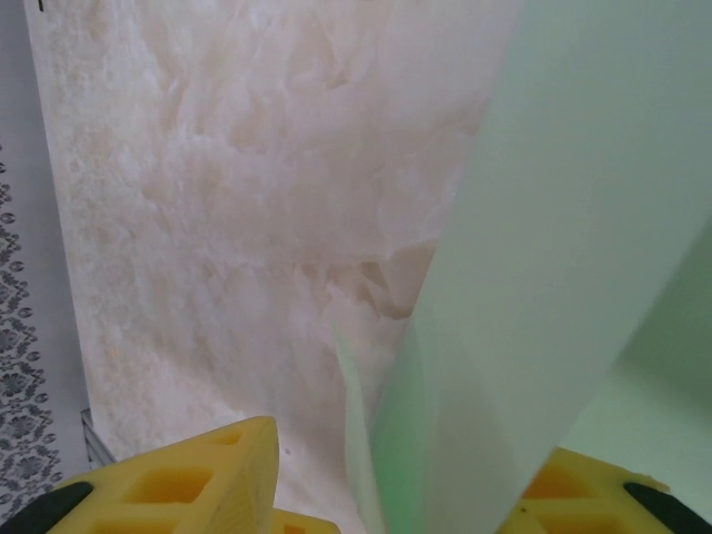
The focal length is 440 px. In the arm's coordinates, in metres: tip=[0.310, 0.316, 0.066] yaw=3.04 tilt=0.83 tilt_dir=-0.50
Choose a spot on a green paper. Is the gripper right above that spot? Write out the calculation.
Green paper: at (532, 361)
Where the gripper would land: (490, 366)
Offset right in the image ≈ 0.013 m
Offset up in the image ≈ 0.005 m
Image right, in the arm's axes = (cos(yaw), sin(yaw)) = (cos(3.04), sin(3.04)) = (-0.995, 0.101)
Image up, in the arm's axes = (-sin(yaw), cos(yaw)) = (-0.101, -0.995)
Move = offset right × image right + offset up × image up = 0.013 × (-0.995, 0.101) + 0.005 × (-0.101, -0.995) = (-0.013, -0.004) m
Target = tip + move = (0.310, 0.316) + (-0.013, -0.004) = (0.297, 0.312) m
Distance to move = √((-0.013)² + (-0.004)²) = 0.014 m
Lined up (within 0.02 m)? 0.014 < 0.02, so yes
